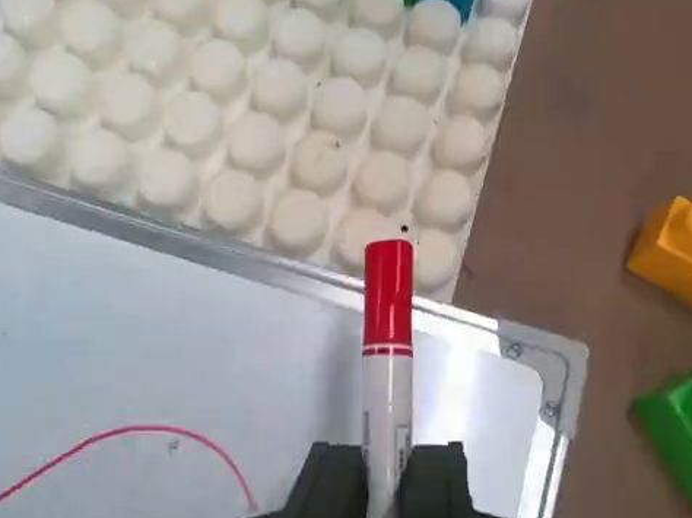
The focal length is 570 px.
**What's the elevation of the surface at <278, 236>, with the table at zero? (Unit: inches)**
It's 1.5 in up.

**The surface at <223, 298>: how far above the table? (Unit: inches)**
Its height is 1.0 in.

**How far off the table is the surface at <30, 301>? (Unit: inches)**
Its height is 1.0 in.

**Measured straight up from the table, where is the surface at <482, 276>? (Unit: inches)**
It's 0.0 in up.

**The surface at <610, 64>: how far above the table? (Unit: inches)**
It's 0.0 in up.

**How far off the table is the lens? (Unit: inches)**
The camera is at 11.0 in.

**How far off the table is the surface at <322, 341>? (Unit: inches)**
Its height is 1.0 in.

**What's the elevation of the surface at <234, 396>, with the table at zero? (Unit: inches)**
Its height is 1.0 in.

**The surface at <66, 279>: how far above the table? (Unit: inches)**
Its height is 1.0 in.

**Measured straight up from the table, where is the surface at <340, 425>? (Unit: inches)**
It's 1.0 in up.

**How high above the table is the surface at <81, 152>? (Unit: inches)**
It's 1.4 in up.

